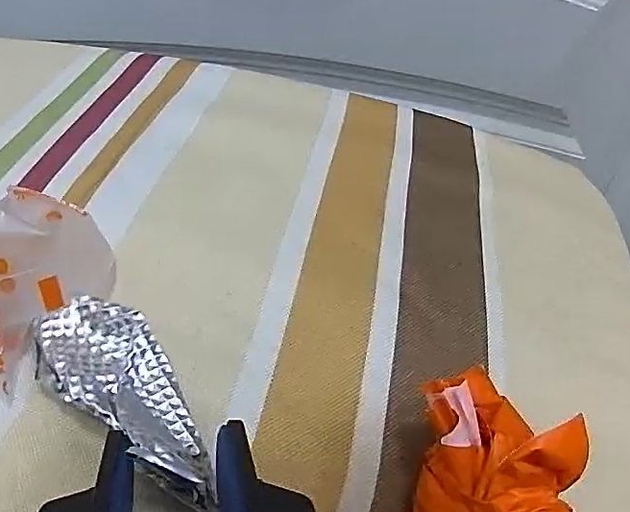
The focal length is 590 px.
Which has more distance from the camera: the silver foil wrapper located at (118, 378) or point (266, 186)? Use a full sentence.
Comparing point (266, 186) with the silver foil wrapper located at (118, 378), the object at greater depth is point (266, 186).

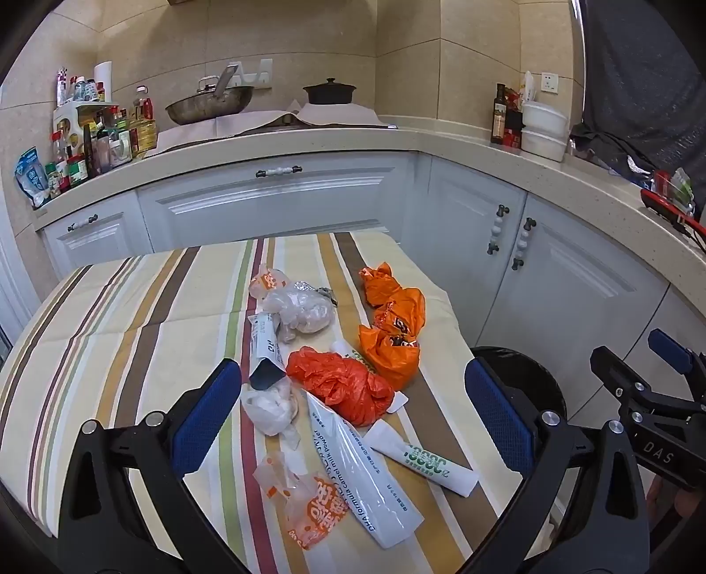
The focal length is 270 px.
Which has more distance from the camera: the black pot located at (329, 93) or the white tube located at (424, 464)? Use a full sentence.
Comparing the white tube located at (424, 464) with the black pot located at (329, 93), the object at greater depth is the black pot.

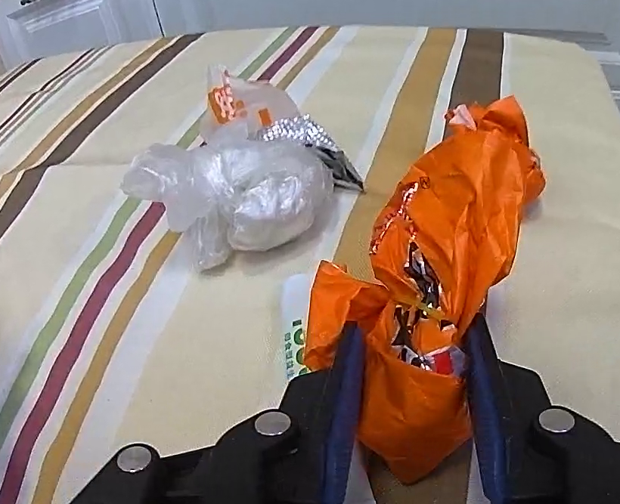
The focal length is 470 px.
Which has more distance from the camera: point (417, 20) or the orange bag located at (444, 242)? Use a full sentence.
Comparing the orange bag located at (444, 242) with point (417, 20), the object at greater depth is point (417, 20).

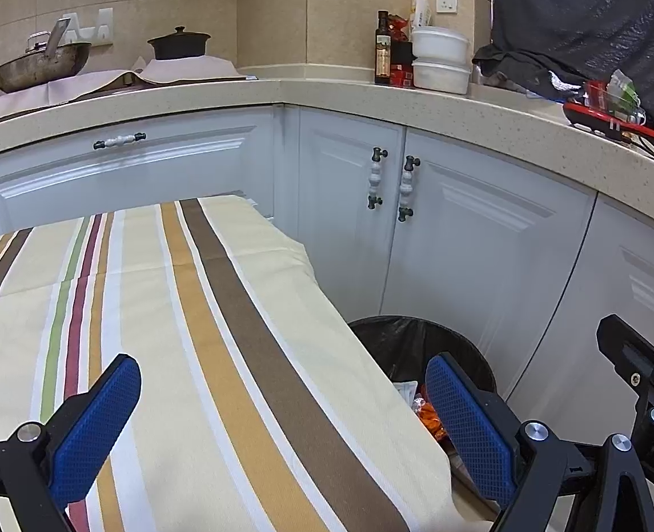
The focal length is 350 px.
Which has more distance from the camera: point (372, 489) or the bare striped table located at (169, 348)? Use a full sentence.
Comparing the bare striped table located at (169, 348) with point (372, 489), the object at greater depth is the bare striped table located at (169, 348).

